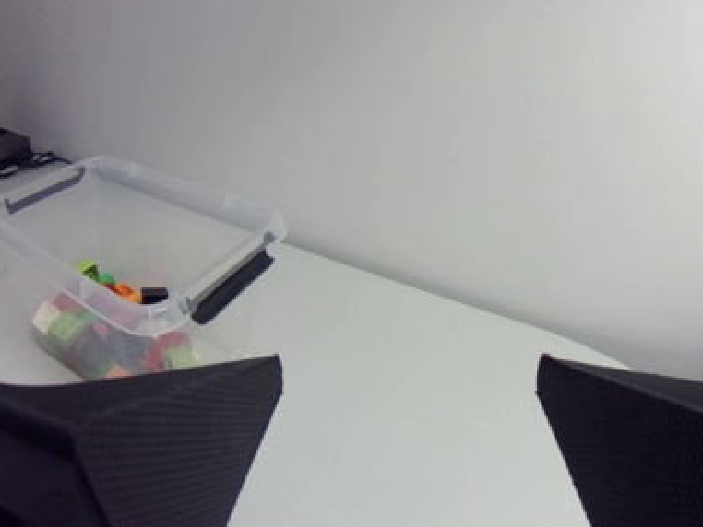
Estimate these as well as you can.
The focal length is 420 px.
The estimated depth of the spot at pixel (x=207, y=242) from the camera is 0.41 m.
Between the container at (x=133, y=225) and the spot at pixel (x=283, y=293), the one that lies farther from the camera is the spot at pixel (x=283, y=293).
In the comparison between the spot at pixel (x=416, y=509) and the spot at pixel (x=486, y=196), the closer to the camera is the spot at pixel (x=416, y=509).
The depth at the spot at pixel (x=550, y=347) is 0.56 m.
Of the spot at pixel (x=168, y=481) and the spot at pixel (x=320, y=327), the camera is closer to the spot at pixel (x=168, y=481).
Taking depth into account, the spot at pixel (x=486, y=196) and the spot at pixel (x=550, y=347) are 0.24 m apart.
